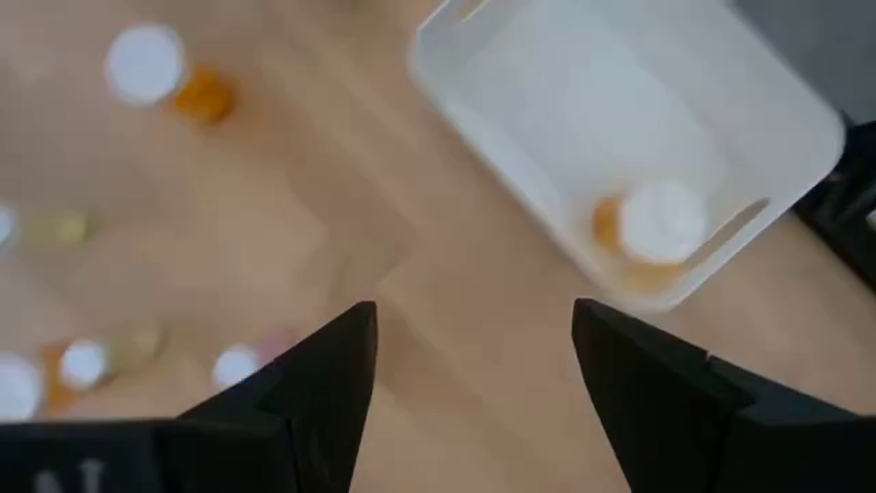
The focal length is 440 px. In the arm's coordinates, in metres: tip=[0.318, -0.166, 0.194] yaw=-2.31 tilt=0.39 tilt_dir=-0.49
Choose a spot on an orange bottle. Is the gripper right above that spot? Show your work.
Orange bottle: pixel (656, 226)
Going straight down, the gripper lands at: (477, 276)
Gap right in the picture ~ 0.093 m
Gap up in the picture ~ 0.030 m
Picture right, in the arm's axes = (cos(yaw), sin(yaw)) = (cos(-2.31), sin(-2.31)) = (-0.674, -0.739)
Picture up, in the arm's axes = (-sin(yaw), cos(yaw)) = (0.739, -0.674)
Move = gap right * picture right + gap up * picture up = 0.093 * (-0.674, -0.739) + 0.030 * (0.739, -0.674) = (-0.041, -0.089) m
Goal = tip + move = (0.318, -0.166) + (-0.041, -0.089) = (0.277, -0.255) m
Length of the move = sqrt((-0.041)**2 + (-0.089)**2) = 0.098 m
Lined up (within 0.02 m)? 0.098 >= 0.02, so no
